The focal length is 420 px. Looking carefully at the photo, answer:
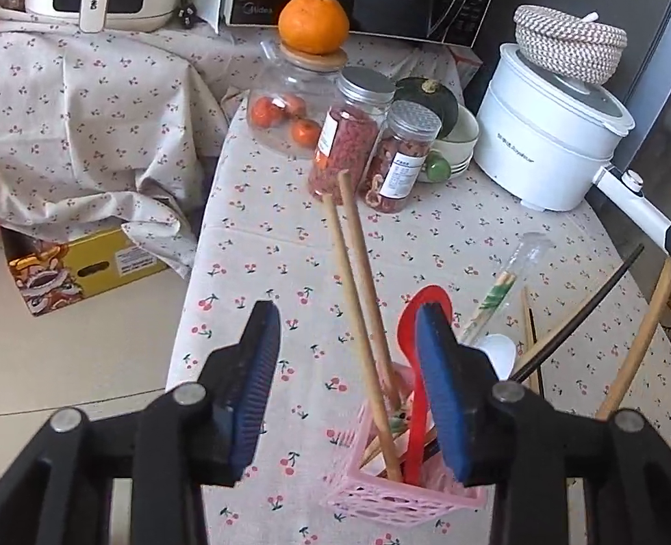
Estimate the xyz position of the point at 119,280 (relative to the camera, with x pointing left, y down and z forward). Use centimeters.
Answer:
(37.1, 2.4, 66.1)

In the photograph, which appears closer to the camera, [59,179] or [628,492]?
[628,492]

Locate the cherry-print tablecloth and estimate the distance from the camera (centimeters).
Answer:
(255,271), 38.4 centimeters

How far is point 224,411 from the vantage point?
0.08 metres

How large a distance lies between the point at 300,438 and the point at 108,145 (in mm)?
469

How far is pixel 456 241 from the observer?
19.13 inches

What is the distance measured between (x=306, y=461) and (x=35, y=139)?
0.50m

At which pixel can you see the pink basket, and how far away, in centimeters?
(400,489), 19.1 centimeters

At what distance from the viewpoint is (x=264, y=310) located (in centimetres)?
12.1

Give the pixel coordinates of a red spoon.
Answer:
(420, 395)

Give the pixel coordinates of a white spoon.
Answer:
(498, 349)

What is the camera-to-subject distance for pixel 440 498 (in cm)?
19.0

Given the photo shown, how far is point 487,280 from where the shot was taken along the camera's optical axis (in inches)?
17.90

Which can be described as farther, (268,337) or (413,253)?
(413,253)

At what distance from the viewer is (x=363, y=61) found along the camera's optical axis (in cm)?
62.3

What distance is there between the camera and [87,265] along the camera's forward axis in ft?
1.94

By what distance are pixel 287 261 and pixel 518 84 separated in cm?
38.0

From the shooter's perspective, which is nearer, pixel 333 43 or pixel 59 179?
pixel 333 43

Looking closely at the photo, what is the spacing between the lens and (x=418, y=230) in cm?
48.0

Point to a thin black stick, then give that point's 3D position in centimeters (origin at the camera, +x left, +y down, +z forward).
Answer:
(583, 312), at (-14.0, 2.7, 20.9)

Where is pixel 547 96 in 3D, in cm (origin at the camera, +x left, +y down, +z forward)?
(-27.0, -21.5, 44.9)

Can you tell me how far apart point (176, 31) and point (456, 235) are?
1.577 ft
